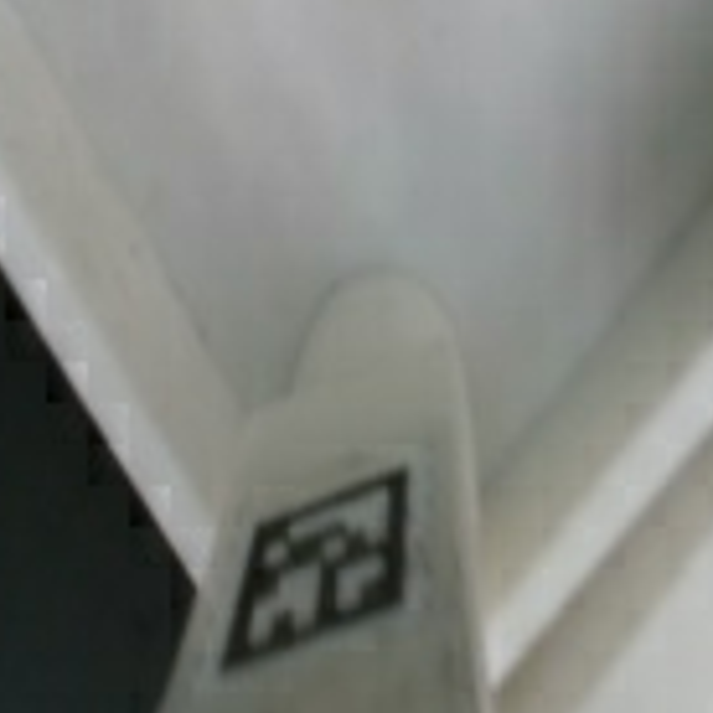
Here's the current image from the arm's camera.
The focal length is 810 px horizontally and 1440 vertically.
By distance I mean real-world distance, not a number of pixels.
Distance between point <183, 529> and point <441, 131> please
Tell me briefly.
I'd say 2.3 in.
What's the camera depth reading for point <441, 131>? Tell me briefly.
Point <441, 131> sits about 5.7 in away.
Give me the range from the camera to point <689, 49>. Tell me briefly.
That's 5.4 in.
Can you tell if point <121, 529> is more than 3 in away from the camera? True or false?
true
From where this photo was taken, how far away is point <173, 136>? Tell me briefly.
Somewhere near 5.8 in.
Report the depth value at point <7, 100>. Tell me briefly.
It's roughly 5.2 in from the lens.
